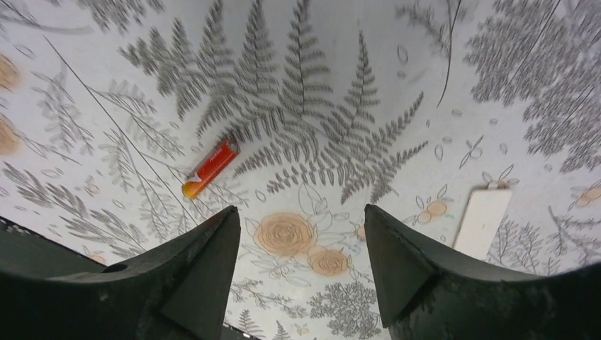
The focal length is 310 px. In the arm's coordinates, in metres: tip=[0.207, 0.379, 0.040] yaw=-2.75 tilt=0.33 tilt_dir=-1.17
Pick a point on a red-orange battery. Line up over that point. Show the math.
Red-orange battery: pixel (226, 152)
Where the gripper would land: (302, 174)
Offset right in the picture ≈ -0.042 m
Offset up in the picture ≈ 0.017 m
Picture right, in the arm's axes = (cos(yaw), sin(yaw)) = (cos(-2.75), sin(-2.75)) = (-0.924, -0.382)
Picture up, in the arm's axes = (-sin(yaw), cos(yaw)) = (0.382, -0.924)
Move = offset right × picture right + offset up × picture up = -0.042 × (-0.924, -0.382) + 0.017 × (0.382, -0.924) = (0.045, 0.000) m
Target = tip + move = (0.207, 0.379) + (0.045, 0.000) = (0.252, 0.379) m
Distance to move = √(0.045² + 0.000²) = 0.045 m
Lined up before moving (within 0.02 m)? 0.045 ≥ 0.02, so no
